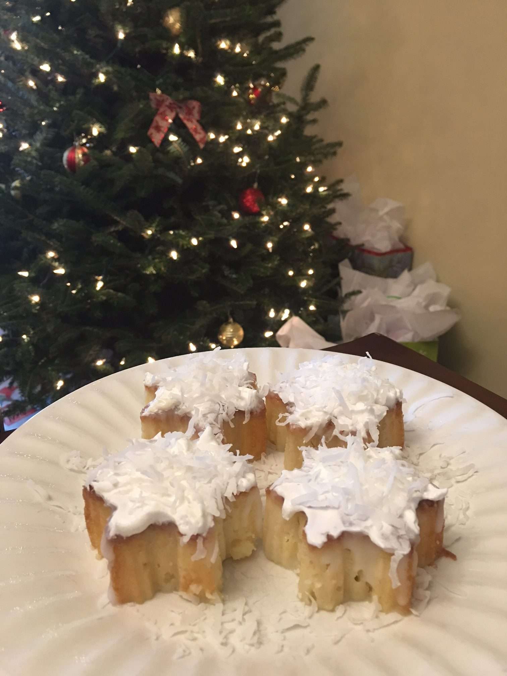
### How long does the whipped cream topping at x=357, y=496 measure from end to end? I need it in cm.
End to end, the whipped cream topping at x=357, y=496 spans about 6.5 cm.

### Can I get the width of the piece of cake with frosting at x=354, y=525? I need it in cm.
The breadth of the piece of cake with frosting at x=354, y=525 is about 7.0 cm.

### How far do you reckon the piece of cake with frosting at x=354, y=525 is from the whipped cream topping at x=357, y=496? I need it in cm.
The Euclidean distance from the piece of cake with frosting at x=354, y=525 to the whipped cream topping at x=357, y=496 measures 1.1 cm.

### Report the depth value at the piece of cake with frosting at x=354, y=525. I need it in cm.
Relative to the camera, the piece of cake with frosting at x=354, y=525 sits at a depth of 25.7 cm.

### Where along the depth axis is the whipped cream topping at x=357, y=496, counting from the camera? I need it in cm.
The whipped cream topping at x=357, y=496 has a depth from the camera of 26.1 cm.

